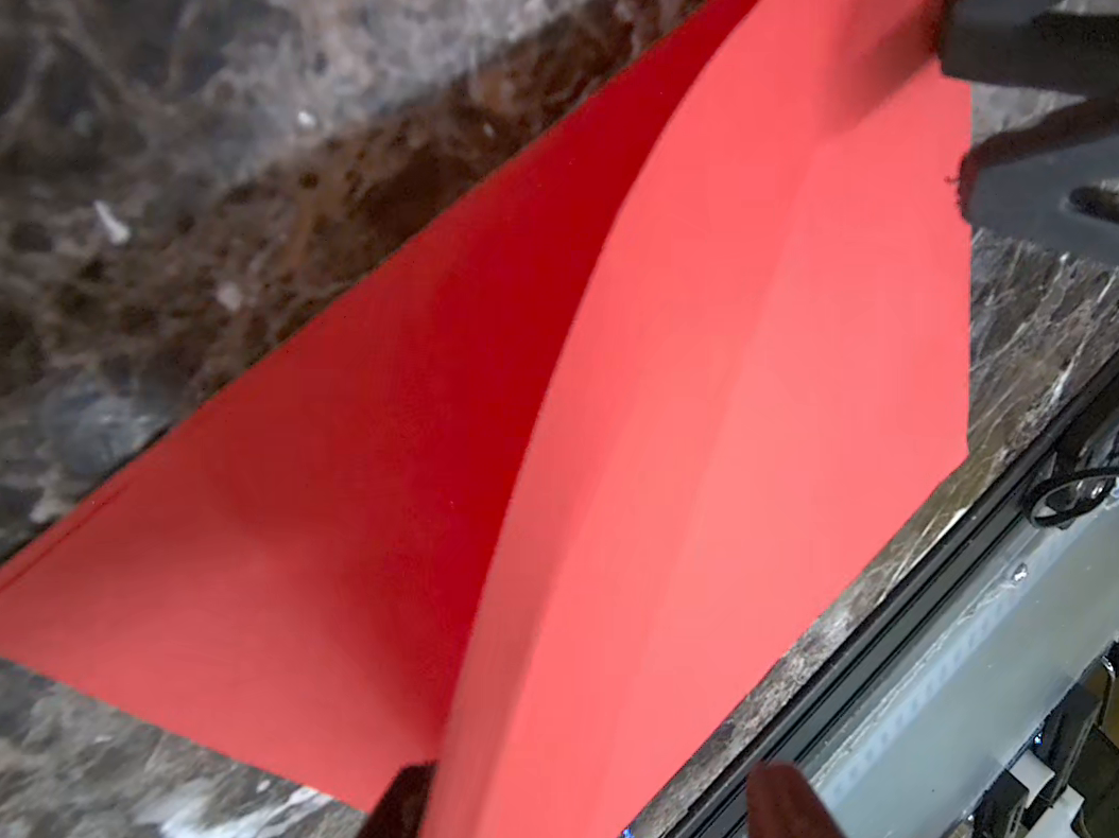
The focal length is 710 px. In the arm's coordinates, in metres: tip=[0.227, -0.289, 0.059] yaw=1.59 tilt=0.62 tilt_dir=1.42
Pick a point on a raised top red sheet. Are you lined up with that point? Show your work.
Raised top red sheet: at (745, 418)
Going straight down, the gripper lands at: (448, 575)
Error right in the picture: about 0.076 m
Error up in the picture: about 0.000 m
Picture right, in the arm's axes = (cos(yaw), sin(yaw)) = (cos(1.59), sin(1.59)) = (-0.019, 1.000)
Picture up, in the arm's axes = (-sin(yaw), cos(yaw)) = (-1.000, -0.019)
Move = error right * picture right + error up * picture up = 0.076 * (-0.019, 1.000) + 0.000 * (-1.000, -0.019) = (-0.001, 0.076) m
Target = tip + move = (0.227, -0.289) + (-0.001, 0.076) = (0.226, -0.213) m
Distance to move = sqrt((-0.001)^2 + 0.076^2) = 0.076 m
Lined up (within 0.02 m)? 0.076 >= 0.02, so no
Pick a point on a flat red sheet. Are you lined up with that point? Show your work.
Flat red sheet: at (270, 528)
Going straight down, the gripper lands at: (448, 575)
Error right in the picture: about -0.025 m
Error up in the picture: about 0.023 m
Picture right, in the arm's axes = (cos(yaw), sin(yaw)) = (cos(1.59), sin(1.59)) = (-0.019, 1.000)
Picture up, in the arm's axes = (-sin(yaw), cos(yaw)) = (-1.000, -0.019)
Move = error right * picture right + error up * picture up = -0.025 * (-0.019, 1.000) + 0.023 * (-1.000, -0.019) = (-0.023, -0.025) m
Target = tip + move = (0.227, -0.289) + (-0.023, -0.025) = (0.204, -0.314) m
Distance to move = sqrt((-0.023)^2 + (-0.025)^2) = 0.034 m
Lined up (within 0.02 m)? 0.034 >= 0.02, so no
